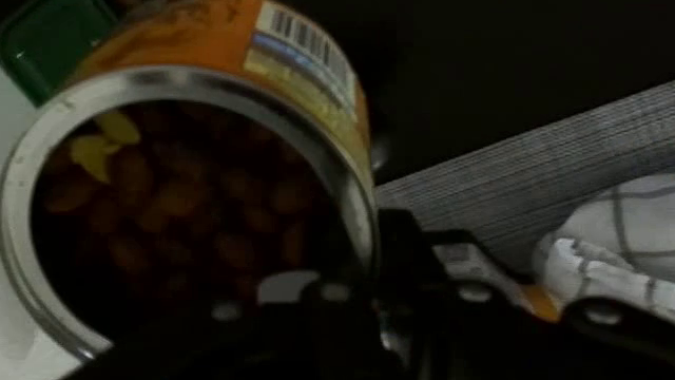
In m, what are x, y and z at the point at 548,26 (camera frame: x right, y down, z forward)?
(0.114, -0.090, 0.448)

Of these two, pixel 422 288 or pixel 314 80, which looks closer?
pixel 422 288

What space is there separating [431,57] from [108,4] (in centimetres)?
20.0

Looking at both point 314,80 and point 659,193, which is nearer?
point 314,80

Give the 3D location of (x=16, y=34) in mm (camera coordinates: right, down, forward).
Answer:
(-209, -102, 480)

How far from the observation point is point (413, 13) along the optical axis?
0.451 m

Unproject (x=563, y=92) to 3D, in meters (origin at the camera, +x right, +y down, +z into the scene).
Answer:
(0.127, -0.056, 0.468)

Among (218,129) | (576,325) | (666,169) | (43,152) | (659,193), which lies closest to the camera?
(576,325)

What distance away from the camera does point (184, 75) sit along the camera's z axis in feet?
0.478

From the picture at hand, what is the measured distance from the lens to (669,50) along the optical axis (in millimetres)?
449

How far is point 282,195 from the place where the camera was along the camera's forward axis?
0.588 feet

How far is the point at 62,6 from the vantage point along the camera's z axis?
1.534ft

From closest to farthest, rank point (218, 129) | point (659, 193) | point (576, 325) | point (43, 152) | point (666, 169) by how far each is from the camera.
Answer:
point (576, 325)
point (43, 152)
point (218, 129)
point (659, 193)
point (666, 169)

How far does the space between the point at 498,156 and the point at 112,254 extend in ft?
1.135

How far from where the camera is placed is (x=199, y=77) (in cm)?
14.6

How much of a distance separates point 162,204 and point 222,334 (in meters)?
0.071

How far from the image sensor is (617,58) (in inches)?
17.87

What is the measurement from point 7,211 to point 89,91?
0.034m

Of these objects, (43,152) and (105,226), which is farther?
(105,226)

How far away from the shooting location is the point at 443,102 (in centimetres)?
47.8

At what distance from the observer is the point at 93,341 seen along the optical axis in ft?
0.583

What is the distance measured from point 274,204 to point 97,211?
0.139ft
